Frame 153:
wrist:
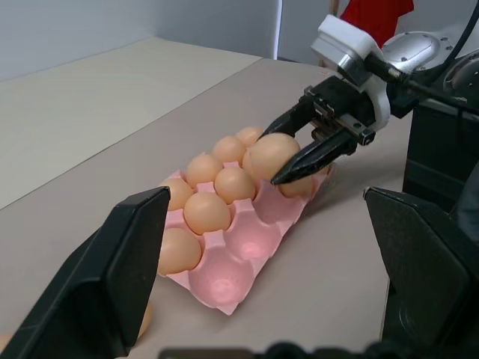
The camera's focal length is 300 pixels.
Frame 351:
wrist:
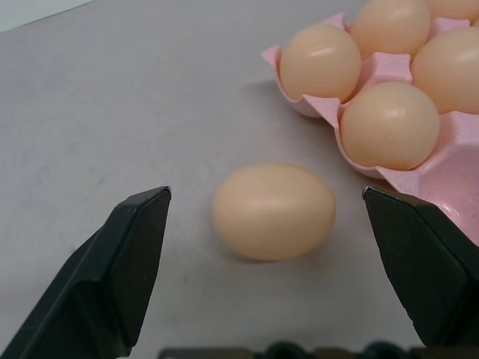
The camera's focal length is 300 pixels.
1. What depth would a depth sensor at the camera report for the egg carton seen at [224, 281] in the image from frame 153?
238 millimetres
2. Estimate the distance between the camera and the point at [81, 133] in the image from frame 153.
436 millimetres
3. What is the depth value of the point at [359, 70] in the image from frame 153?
229 millimetres
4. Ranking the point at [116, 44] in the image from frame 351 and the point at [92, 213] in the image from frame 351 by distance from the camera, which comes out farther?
the point at [116, 44] in the image from frame 351
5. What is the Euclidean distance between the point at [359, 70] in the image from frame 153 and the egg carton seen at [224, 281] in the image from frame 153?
198 millimetres
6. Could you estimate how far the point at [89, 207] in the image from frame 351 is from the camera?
131 millimetres
